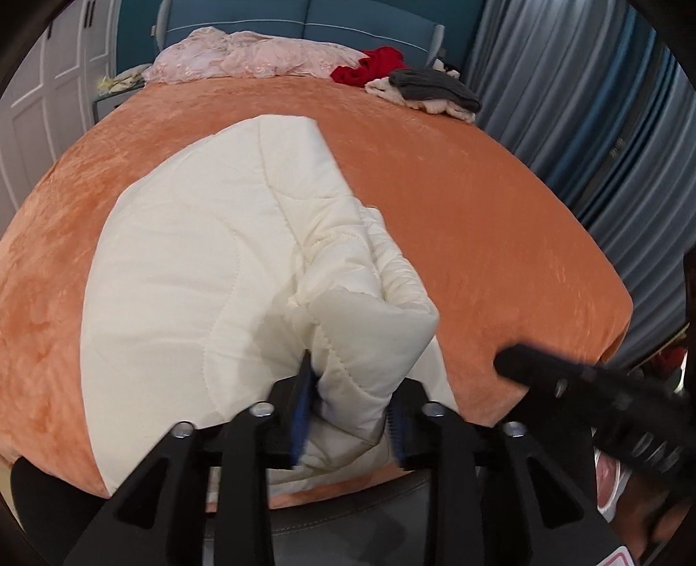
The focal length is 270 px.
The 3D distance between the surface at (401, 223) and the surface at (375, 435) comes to 13 inches.
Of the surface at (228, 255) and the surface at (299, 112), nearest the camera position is the surface at (228, 255).
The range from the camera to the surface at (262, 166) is 6 inches.
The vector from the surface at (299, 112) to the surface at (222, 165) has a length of 23 inches.
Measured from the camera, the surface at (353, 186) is 16 inches away.
